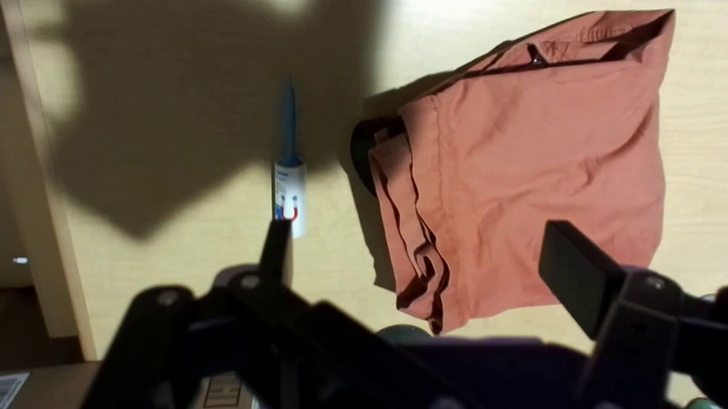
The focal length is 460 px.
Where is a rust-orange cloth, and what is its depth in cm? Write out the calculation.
Position in the image: (525, 150)
Endpoints: (380, 208), (658, 135)
Span in pixels = √((658 − 380)² + (208 − 135)²) = 287 px
Physical span ≈ 27.6 cm
Depth = focal length × physical span ÷ span in pixels = 460 × 27.6 ÷ 287 = 44.2 cm
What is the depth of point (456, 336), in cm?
58.4
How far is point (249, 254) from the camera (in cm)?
52.3
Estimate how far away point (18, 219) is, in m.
0.534
